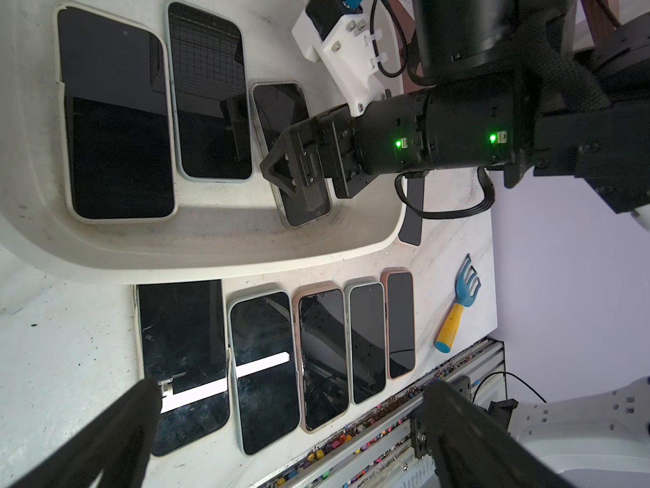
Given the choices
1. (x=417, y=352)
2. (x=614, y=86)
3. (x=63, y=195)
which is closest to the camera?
(x=614, y=86)

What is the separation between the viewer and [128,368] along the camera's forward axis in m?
0.210

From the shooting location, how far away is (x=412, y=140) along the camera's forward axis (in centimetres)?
20.6

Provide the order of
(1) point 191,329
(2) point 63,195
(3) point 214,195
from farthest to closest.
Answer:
1. (3) point 214,195
2. (1) point 191,329
3. (2) point 63,195

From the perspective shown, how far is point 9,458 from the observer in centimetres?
16.3

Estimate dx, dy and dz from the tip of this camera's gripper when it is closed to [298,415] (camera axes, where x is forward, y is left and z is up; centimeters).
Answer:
(21.7, 2.1, -13.3)

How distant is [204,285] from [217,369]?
76 millimetres

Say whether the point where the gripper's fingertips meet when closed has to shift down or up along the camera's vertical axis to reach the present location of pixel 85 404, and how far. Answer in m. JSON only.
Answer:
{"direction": "down", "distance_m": 0.065}

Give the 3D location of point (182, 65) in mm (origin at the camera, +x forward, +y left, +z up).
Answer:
(237, 132, 154)

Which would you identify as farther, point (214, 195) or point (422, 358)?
point (422, 358)

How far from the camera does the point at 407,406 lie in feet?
1.544

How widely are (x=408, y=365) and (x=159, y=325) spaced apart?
15.01 inches

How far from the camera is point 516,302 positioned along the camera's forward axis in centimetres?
71.8

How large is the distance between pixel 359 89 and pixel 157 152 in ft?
0.598

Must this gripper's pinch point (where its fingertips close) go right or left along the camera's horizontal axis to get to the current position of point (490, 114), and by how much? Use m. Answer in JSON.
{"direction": "right", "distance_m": 0.107}

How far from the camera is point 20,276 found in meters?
0.168

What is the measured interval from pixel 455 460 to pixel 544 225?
737 mm

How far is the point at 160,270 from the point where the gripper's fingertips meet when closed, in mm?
115

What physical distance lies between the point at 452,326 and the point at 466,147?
1.412 ft

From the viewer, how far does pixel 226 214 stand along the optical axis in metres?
0.266

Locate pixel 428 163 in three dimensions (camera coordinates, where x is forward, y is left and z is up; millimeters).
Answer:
(207, -74, 55)

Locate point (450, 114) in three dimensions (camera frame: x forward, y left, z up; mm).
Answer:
(184, -79, 78)

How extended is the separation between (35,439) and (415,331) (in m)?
0.480

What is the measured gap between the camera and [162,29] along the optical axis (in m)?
0.228

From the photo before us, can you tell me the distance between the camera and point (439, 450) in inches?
3.87

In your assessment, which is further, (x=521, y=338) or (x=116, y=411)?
(x=521, y=338)

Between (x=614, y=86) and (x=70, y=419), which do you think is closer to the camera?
(x=614, y=86)
